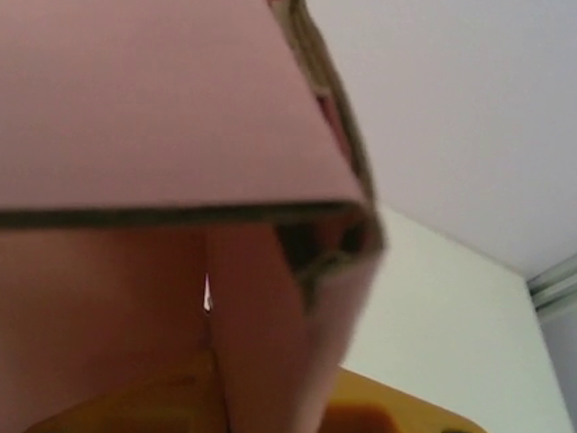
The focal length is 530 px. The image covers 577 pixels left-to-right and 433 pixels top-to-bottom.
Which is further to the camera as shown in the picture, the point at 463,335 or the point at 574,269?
the point at 574,269

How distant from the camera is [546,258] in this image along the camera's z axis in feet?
2.24

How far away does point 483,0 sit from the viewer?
0.43m

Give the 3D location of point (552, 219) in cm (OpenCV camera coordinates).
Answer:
(30.1, 0.3, 62.6)

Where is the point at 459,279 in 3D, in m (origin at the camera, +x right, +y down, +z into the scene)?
(0.193, 0.070, 0.620)

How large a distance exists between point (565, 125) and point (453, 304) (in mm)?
212

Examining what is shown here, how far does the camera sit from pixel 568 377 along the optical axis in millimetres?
643

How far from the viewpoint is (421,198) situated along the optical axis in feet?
1.97

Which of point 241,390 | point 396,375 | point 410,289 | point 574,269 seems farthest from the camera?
point 574,269

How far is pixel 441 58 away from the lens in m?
0.47

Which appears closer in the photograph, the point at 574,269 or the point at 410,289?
the point at 410,289

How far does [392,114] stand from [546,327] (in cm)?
37.0

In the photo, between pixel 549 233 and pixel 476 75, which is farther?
pixel 549 233

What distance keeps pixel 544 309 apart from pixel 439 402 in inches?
11.64

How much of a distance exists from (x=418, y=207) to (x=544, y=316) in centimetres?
23.8

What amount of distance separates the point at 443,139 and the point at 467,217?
128 millimetres

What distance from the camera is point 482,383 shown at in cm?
53.6

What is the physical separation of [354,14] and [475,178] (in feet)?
0.78

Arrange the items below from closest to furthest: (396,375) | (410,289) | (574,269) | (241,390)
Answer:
(241,390) < (396,375) < (410,289) < (574,269)

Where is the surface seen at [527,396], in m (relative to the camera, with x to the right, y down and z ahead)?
(0.244, 0.183, 0.570)

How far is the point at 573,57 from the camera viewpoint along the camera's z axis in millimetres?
464

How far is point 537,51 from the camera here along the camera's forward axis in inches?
18.15

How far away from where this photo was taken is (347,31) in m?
0.45
